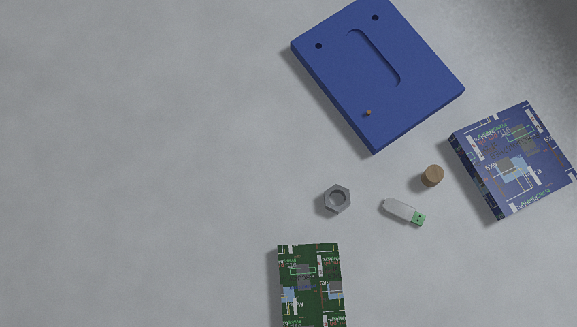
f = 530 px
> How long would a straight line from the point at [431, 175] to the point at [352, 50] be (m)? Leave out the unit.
0.161
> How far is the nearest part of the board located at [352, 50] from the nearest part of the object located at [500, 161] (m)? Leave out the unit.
0.031
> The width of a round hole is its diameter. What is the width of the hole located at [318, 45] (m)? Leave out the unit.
0.008
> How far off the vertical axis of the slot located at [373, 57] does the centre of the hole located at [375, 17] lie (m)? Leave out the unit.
0.050
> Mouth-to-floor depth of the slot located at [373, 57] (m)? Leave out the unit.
0.004
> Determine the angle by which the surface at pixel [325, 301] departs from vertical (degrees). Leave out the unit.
76
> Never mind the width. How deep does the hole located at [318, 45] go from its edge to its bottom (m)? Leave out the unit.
0.010
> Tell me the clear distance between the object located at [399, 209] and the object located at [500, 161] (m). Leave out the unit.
0.065
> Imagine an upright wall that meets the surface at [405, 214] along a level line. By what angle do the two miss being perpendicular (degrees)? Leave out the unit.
1
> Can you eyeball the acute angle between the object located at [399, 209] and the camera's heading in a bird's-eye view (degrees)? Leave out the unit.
62
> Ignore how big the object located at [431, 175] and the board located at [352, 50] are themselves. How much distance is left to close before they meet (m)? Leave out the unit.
0.045
